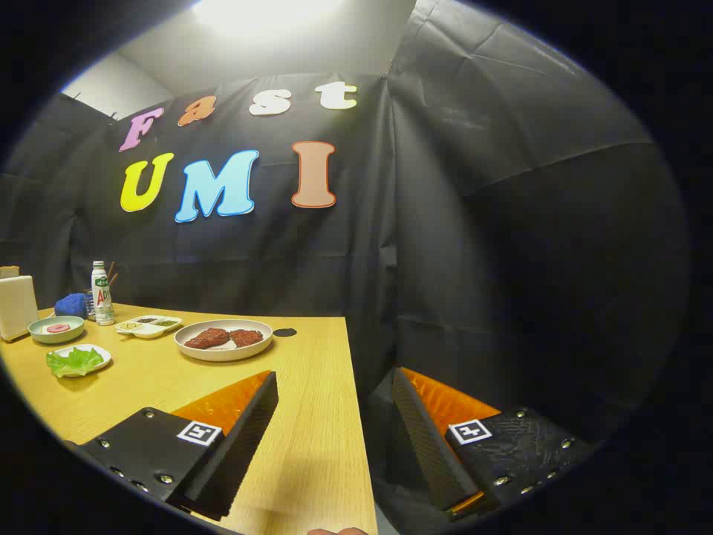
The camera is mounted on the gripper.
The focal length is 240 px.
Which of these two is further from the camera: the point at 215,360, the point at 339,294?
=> The point at 339,294
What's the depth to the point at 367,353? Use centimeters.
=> ~64.8 centimeters
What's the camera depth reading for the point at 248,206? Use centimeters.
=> ~64.0 centimeters
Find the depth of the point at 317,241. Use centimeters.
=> ~66.3 centimeters
